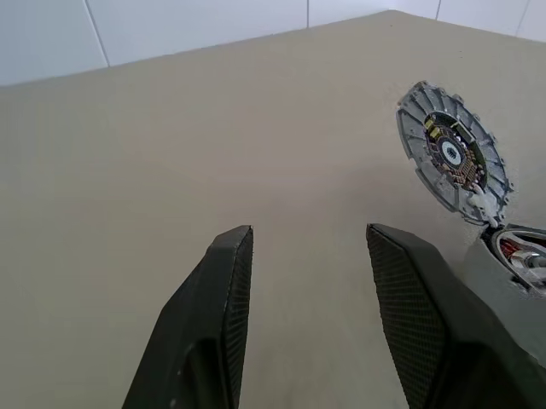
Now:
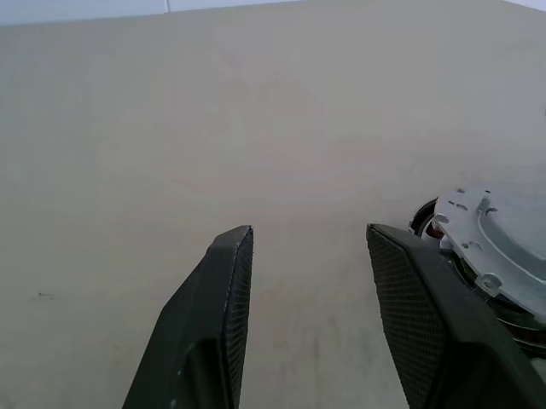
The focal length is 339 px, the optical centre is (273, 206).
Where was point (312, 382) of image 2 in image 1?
out of view
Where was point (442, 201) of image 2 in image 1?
hidden
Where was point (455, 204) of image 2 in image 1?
hidden
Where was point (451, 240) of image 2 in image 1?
hidden
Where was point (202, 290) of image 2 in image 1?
on the gripper
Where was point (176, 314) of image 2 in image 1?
on the gripper
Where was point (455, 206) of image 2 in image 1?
hidden
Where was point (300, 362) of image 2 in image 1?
out of view
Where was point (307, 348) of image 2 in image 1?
out of view
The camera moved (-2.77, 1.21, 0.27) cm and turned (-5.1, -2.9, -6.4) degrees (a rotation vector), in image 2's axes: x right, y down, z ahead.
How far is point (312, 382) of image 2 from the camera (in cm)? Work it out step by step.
Same point in image 1: out of view, so can't triangulate
Depth ≈ 14.0 cm
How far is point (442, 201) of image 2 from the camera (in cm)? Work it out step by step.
Same point in image 1: hidden, so can't triangulate
Depth ≈ 18.0 cm
